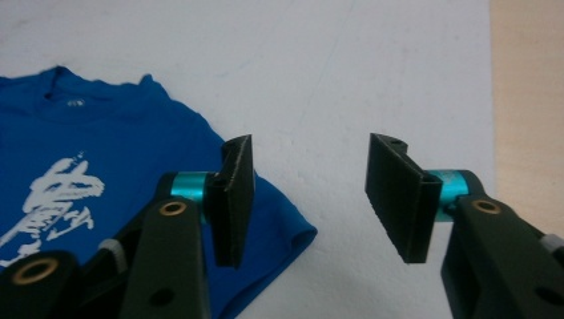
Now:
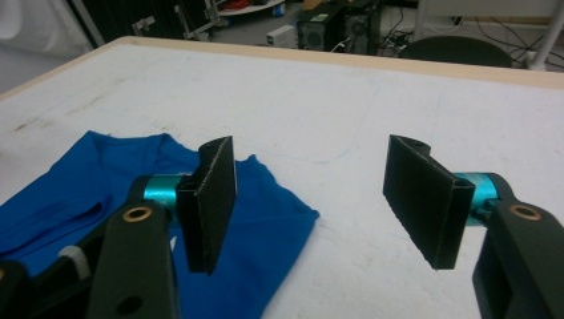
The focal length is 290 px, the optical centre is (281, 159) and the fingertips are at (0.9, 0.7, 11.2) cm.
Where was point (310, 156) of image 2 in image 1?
[212, 71]
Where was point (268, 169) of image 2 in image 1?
[162, 87]
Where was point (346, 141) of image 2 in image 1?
[251, 54]
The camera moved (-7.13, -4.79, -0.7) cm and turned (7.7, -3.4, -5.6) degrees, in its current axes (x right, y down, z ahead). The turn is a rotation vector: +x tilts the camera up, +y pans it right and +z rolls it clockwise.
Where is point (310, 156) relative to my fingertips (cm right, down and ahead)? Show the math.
In image 1: (212, 71)
Lens distortion: small
Without the rotation = (212, 71) rotated by (-7.7, 3.4, 5.6) degrees = (238, 108)
Shift in x = 238 - 310 = -72 px
Pixels from centre = 238 - 281 = -43 px
Depth = (focal length * move right - pixels from centre * move ahead) / shift = (290 * (-7.13) - (-43) * (-0.7)) / (-72) = (-2067.7 - 30.1) / (-72) = -2097.8 / (-72) = 29.1 cm
Right of the camera = (x - centre x) * depth / focal length = (310 - 281) * 29.1 / 290 = 2.9 cm
Down from the camera = (y - centre y) * depth / focal length = (156 - 159) * 29.1 / 290 = -0.3 cm
Offset = (right, down, depth) - fingertips = (2.9, -0.3, 29.1) - (0.9, 0.7, 11.2) = (2.0, -1.0, 17.9) cm
Between the fingers? no
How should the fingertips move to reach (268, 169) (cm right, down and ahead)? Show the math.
In image 1: (162, 87)
Lens distortion: small
Without the rotation = (162, 87) rotated by (-7.7, 3.4, 5.6) degrees = (190, 118)
Shift in x = 190 - 268 = -78 px
Pixels from centre = 190 - 281 = -91 px
Depth = (focal length * move right - pixels from centre * move ahead) / shift = (290 * (-7.13) - (-91) * (-0.7)) / (-78) = (-2067.7 - 63.7) / (-78) = -2131.4 / (-78) = 27.3 cm
Right of the camera = (x - centre x) * depth / focal length = (268 - 281) * 27.3 / 290 = -1.2 cm
Down from the camera = (y - centre y) * depth / focal length = (169 - 159) * 27.3 / 290 = 0.9 cm
Offset = (right, down, depth) - fingertips = (-1.2, 0.9, 27.3) - (0.9, 0.7, 11.2) = (-2.1, 0.2, 16.1) cm
Between the fingers? no
